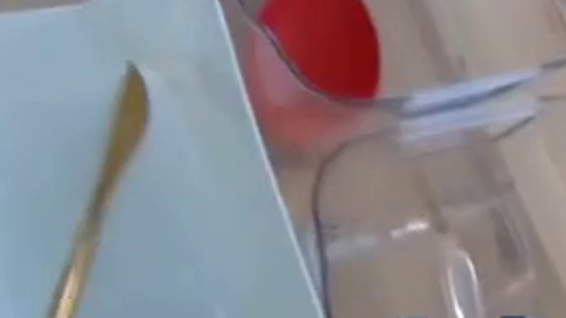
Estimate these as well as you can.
### Point (344, 131) and point (210, 293): which of them is farther from the lens?
point (344, 131)

### Which lies at a shorter distance from the camera: point (562, 43) or point (432, 295)?
point (432, 295)

### Point (496, 301) is how far from the camera? Answer in metres. Round it.
0.37 m

### What's the camera's distance to point (387, 297)? Answer in metres. Round it.
0.35 m

### distance point (466, 33) and point (210, 293)
Answer in metres. Round it.
0.22 m

### Report the depth value at point (466, 33). Answer in metres. Round it.
0.42 m

